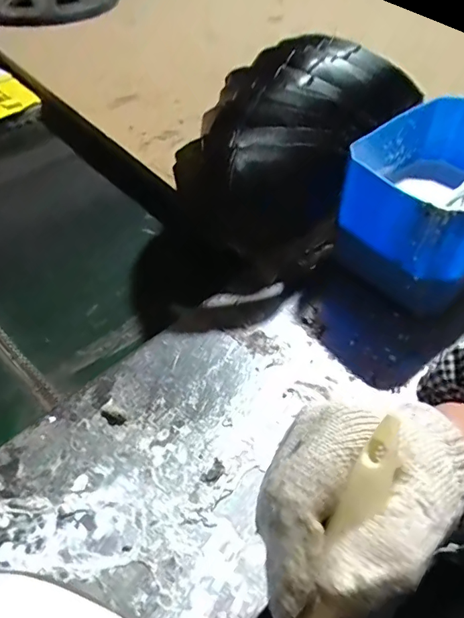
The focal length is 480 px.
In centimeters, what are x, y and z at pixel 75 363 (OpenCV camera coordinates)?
(-14.6, 5.1, 45.0)

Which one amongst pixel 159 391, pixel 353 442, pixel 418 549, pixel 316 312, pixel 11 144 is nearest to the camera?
pixel 418 549

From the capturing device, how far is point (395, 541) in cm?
17.1

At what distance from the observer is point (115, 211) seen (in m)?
0.599

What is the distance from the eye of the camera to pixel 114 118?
653mm

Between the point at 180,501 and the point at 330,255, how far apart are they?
0.298m

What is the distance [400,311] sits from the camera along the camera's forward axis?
46.1 cm

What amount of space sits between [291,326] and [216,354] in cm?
7.8

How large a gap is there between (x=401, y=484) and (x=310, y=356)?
0.237 metres

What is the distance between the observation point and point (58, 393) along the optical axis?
0.430 m

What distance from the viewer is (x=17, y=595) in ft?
0.803

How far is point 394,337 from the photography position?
1.463 feet

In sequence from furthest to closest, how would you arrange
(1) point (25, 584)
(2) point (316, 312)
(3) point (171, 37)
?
1. (3) point (171, 37)
2. (2) point (316, 312)
3. (1) point (25, 584)

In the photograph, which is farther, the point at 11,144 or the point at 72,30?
the point at 72,30

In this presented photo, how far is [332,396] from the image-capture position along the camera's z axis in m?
0.398

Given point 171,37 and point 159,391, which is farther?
point 171,37

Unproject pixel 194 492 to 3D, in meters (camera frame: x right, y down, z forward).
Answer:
(-0.027, 0.132, 0.347)

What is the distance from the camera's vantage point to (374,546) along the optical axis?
170mm

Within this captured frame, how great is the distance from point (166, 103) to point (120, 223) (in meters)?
0.230

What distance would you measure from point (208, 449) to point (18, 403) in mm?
180

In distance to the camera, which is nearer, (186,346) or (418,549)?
(418,549)

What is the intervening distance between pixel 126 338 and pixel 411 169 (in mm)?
362

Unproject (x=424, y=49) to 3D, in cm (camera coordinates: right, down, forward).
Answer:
(22.4, -30.1, 55.8)
